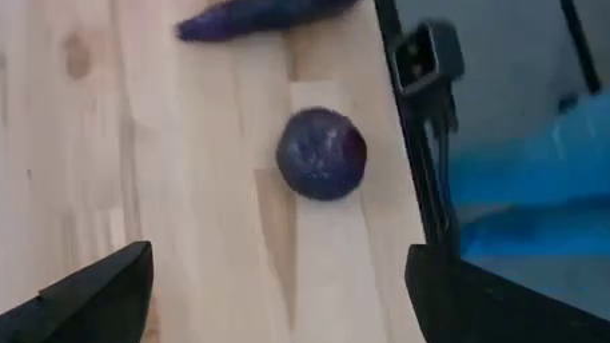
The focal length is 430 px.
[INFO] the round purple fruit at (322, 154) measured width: 6.0 cm
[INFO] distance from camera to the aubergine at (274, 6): 32.3 cm
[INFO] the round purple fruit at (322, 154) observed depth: 27.9 cm
